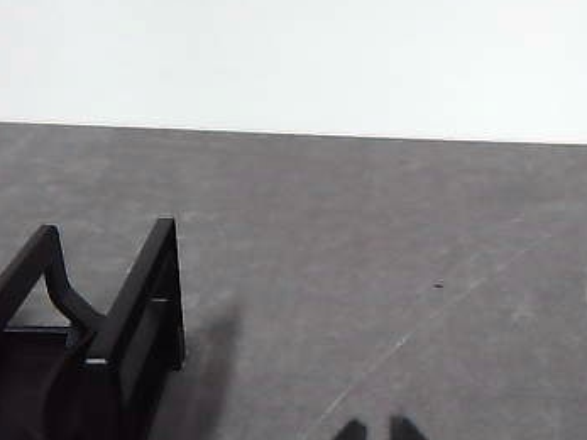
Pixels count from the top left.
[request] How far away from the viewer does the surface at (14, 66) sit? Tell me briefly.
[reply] 73.1cm from the camera.
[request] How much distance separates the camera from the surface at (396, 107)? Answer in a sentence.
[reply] I'd estimate 71.2cm.
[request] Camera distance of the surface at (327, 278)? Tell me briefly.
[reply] Roughly 47.1cm.
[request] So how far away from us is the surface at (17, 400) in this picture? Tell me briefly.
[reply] Around 34.3cm.
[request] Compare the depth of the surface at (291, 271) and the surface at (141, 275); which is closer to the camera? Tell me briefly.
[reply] Should be the surface at (141, 275).
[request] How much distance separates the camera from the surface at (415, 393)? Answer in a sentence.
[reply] The depth is 36.3cm.
